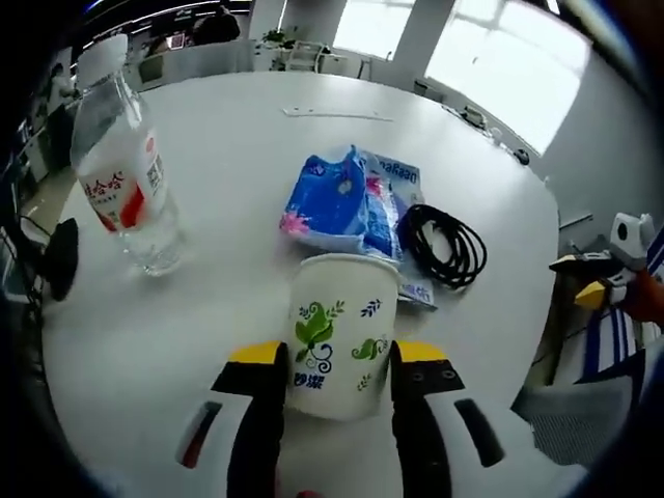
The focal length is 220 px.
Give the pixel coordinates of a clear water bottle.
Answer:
(125,176)

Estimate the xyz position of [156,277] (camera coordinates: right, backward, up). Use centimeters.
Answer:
(-15.1, -13.3, -2.5)

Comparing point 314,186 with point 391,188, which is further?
point 391,188

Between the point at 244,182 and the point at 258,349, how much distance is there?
18.9cm

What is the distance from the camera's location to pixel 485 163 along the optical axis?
21.90 inches

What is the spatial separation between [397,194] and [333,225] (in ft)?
0.393

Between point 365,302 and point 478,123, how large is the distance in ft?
5.825

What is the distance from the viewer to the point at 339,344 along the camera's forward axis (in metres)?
0.087

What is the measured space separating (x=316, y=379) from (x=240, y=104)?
0.512 metres

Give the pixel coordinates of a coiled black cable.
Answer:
(444, 244)

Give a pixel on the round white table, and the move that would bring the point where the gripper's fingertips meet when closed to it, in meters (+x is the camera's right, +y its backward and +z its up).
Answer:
(311, 114), offset (-0.052, -0.263, 0.320)

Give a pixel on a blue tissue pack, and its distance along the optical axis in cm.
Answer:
(348, 202), 19.3 cm

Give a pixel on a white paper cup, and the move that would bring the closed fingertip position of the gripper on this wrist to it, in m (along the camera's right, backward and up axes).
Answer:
(337, 332), offset (0.002, 0.036, 0.014)

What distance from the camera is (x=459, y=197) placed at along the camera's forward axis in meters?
0.332

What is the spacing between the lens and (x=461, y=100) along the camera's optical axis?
1.817 m

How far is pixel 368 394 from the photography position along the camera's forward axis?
8.4cm

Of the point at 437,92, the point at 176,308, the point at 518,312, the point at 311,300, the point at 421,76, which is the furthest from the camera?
the point at 421,76

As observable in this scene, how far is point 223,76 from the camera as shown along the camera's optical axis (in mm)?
565

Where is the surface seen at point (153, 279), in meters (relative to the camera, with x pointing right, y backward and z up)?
(-0.153, -0.131, -0.027)

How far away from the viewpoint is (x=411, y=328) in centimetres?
16.8

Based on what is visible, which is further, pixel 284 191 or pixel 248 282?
pixel 284 191

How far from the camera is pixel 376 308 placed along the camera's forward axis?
0.096 m
